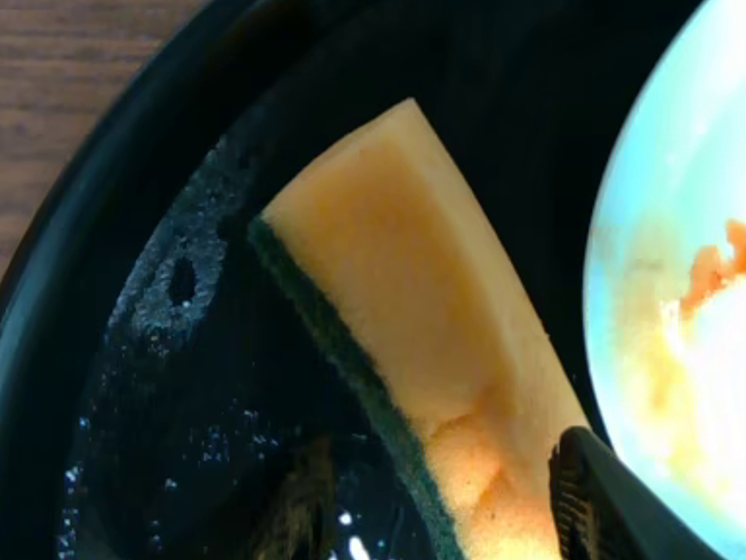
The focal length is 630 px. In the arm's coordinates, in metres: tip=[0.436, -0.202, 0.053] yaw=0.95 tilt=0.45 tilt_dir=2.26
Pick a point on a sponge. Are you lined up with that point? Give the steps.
Sponge: at (482, 372)
Going straight down, the gripper lands at: (410, 380)
Error right in the image ≈ 0.011 m
Error up in the image ≈ 0.009 m
Image right, in the arm's axes = (cos(yaw), sin(yaw)) = (cos(0.95), sin(0.95)) = (0.582, 0.813)
Image up, in the arm's axes = (-sin(yaw), cos(yaw)) = (-0.813, 0.582)
Move = error right · image right + error up · image up = 0.011 · (0.582, 0.813) + 0.009 · (-0.813, 0.582) = (-0.001, 0.014) m
Target = tip + move = (0.436, -0.202) + (-0.001, 0.014) = (0.435, -0.188) m
Distance to move = √((-0.001)² + 0.014²) = 0.014 m
Lined up (within 0.02 m)? 0.014 < 0.02, so yes
